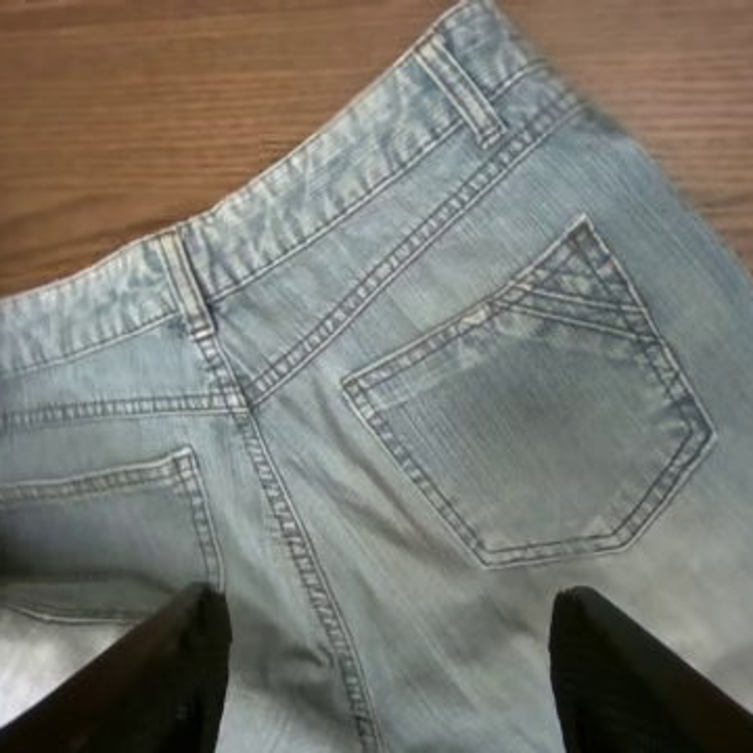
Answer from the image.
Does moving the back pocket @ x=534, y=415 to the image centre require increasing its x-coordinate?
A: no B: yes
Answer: A
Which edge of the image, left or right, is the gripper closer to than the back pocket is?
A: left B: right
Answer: A
